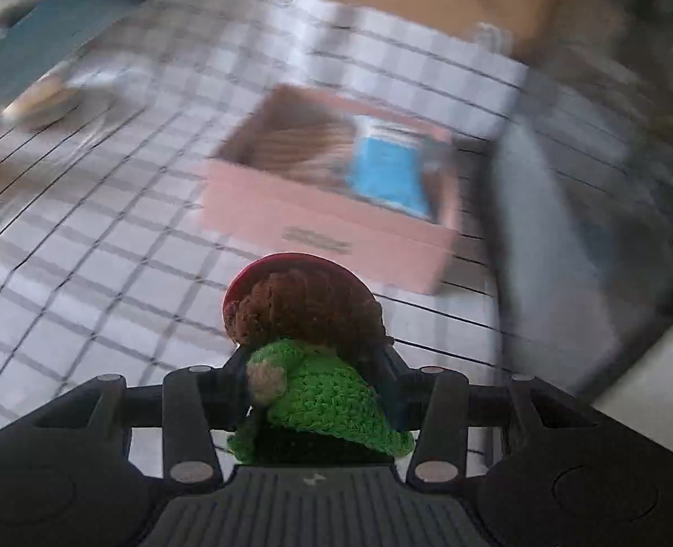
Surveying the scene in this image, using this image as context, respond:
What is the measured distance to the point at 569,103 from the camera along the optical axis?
0.938 ft

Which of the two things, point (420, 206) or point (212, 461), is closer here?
point (212, 461)

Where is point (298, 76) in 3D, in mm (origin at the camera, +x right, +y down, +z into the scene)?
(-43, -238, 464)

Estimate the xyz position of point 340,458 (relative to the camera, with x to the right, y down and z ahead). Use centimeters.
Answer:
(0.1, 4.6, 9.7)

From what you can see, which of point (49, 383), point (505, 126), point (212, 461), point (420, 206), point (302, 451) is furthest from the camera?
point (505, 126)

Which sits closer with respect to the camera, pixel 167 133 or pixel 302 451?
pixel 302 451

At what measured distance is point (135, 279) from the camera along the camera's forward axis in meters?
0.299

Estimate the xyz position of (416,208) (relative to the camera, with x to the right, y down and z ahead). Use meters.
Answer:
(0.065, -0.052, 0.331)

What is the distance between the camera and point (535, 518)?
0.046 m

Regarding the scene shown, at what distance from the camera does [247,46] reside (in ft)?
1.465

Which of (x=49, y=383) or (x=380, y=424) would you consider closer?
(x=380, y=424)

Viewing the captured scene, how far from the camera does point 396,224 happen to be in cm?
31.4

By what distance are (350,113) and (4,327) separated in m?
0.406

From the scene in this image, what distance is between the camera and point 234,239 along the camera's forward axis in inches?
13.59

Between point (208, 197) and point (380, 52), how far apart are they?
0.889 feet

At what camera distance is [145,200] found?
360 millimetres

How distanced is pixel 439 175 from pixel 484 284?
0.111m

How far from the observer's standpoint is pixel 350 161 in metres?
0.372

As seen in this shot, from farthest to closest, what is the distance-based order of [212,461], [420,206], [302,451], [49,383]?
[420,206], [49,383], [302,451], [212,461]

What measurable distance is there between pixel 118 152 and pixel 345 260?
283mm

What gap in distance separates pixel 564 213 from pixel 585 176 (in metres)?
0.033

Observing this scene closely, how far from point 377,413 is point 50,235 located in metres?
0.336

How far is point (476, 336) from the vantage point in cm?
33.8
